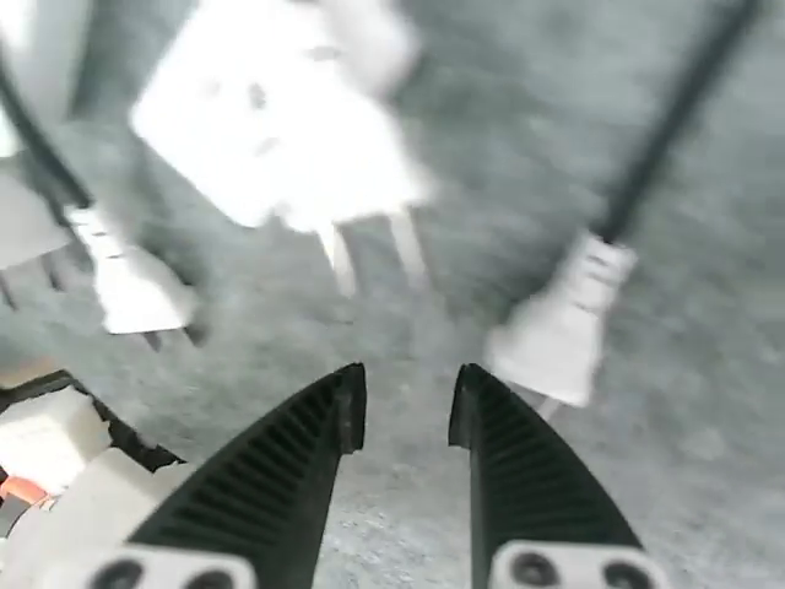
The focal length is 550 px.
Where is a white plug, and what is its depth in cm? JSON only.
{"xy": [546, 352], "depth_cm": 12.5}
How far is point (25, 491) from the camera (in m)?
0.222
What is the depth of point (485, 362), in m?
0.149
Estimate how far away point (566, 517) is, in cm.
8.5
